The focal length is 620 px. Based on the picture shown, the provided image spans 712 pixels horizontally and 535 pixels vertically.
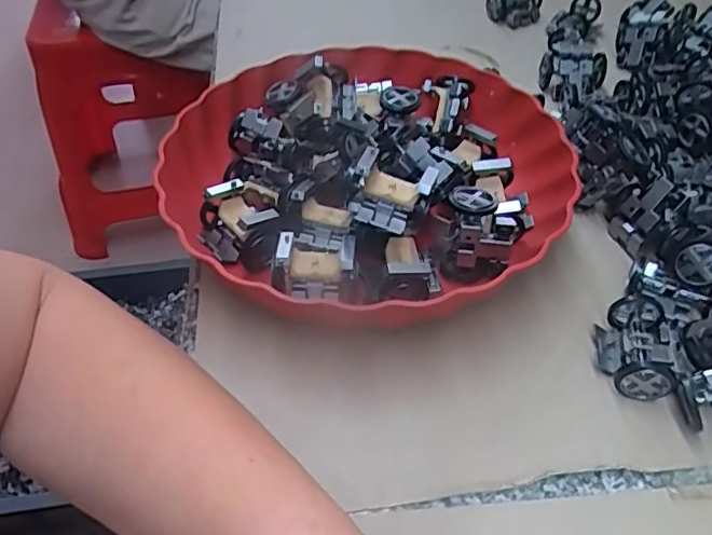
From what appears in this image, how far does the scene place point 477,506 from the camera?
0.908 feet

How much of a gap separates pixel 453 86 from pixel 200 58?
2.950 feet

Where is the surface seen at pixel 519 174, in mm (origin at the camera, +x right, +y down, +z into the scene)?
(108, -62, 409)

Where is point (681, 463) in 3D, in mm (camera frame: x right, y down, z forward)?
(153, 92, 290)

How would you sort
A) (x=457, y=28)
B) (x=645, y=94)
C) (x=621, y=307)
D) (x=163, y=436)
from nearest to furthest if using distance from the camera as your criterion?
(x=163, y=436), (x=621, y=307), (x=645, y=94), (x=457, y=28)

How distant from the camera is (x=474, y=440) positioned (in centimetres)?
29.6

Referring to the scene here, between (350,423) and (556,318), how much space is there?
133 mm

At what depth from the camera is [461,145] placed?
422 millimetres

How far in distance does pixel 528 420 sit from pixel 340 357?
0.099 metres

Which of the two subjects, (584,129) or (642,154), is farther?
(584,129)

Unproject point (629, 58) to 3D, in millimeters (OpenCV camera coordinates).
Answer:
(233, -178, 524)

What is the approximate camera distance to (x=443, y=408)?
30.7 cm

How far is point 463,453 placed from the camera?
0.956 ft

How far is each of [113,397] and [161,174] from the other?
0.156m

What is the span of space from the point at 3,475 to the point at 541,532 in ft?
2.909

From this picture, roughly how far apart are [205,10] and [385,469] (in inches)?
38.03

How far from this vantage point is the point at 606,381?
320 millimetres

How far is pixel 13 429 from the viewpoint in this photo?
261 mm

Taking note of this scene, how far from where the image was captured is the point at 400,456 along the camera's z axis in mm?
291

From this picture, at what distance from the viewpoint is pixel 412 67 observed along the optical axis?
445mm

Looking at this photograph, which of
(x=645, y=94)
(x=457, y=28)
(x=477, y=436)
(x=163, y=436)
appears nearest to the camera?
(x=163, y=436)

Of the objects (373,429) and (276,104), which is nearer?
(373,429)

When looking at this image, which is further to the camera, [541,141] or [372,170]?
[541,141]
